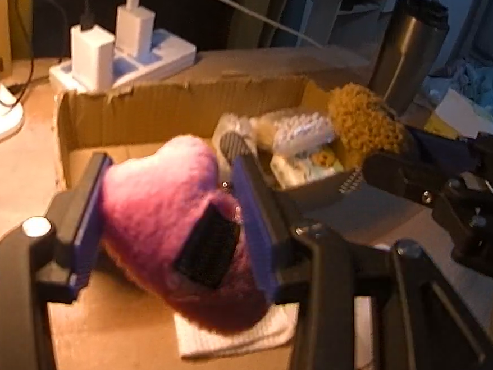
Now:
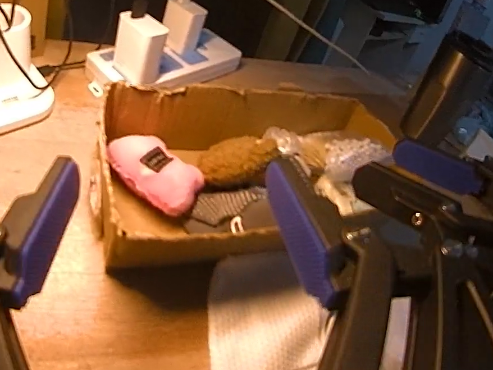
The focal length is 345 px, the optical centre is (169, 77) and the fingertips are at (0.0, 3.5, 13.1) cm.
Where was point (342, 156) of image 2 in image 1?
[290, 132]
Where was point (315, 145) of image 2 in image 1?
[268, 125]
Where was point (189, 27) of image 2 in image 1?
[139, 31]
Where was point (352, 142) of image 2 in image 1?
[300, 118]
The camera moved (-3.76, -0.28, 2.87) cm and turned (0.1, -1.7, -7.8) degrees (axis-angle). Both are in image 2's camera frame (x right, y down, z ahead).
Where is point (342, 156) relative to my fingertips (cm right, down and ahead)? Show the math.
Same point in image 1: (290, 132)
Lens distortion: too large to triangulate
Estimated depth: about 26.0 cm
Right of the camera: about 14.6 cm
Down from the camera: about 6.7 cm
Offset = (right, down, depth) - fingertips = (14.6, 6.7, 26.0) - (0.0, 3.5, 13.1) = (14.6, 3.2, 12.9) cm
Between the fingers? no
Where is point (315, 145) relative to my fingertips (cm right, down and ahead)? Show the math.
Same point in image 1: (268, 125)
Lens distortion: too large to triangulate
Estimated depth: about 28.7 cm
Right of the camera: about 13.2 cm
Down from the camera: about 6.1 cm
Offset = (right, down, depth) - fingertips = (13.2, 6.1, 28.7) - (0.0, 3.5, 13.1) = (13.2, 2.6, 15.6) cm
Between the fingers? no
